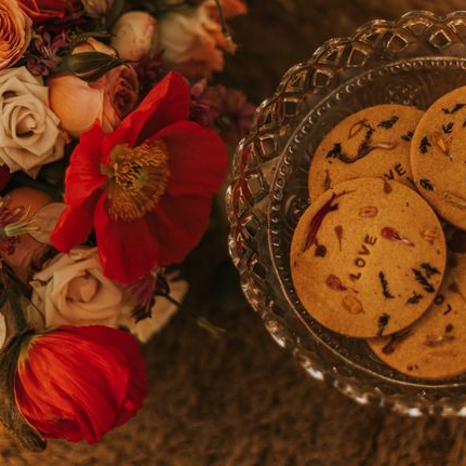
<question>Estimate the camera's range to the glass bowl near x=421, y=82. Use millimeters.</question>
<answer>Approx. 565 mm</answer>
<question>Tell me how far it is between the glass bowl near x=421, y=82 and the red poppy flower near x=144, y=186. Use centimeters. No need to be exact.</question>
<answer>Approx. 14 cm</answer>
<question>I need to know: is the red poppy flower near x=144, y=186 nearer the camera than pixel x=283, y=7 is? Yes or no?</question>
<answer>Yes</answer>
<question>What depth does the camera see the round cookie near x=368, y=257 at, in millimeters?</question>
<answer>Approx. 519 mm</answer>
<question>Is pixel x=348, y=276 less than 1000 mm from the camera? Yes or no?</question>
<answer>Yes</answer>
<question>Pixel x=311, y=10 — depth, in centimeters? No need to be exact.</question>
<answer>Approx. 69 cm</answer>
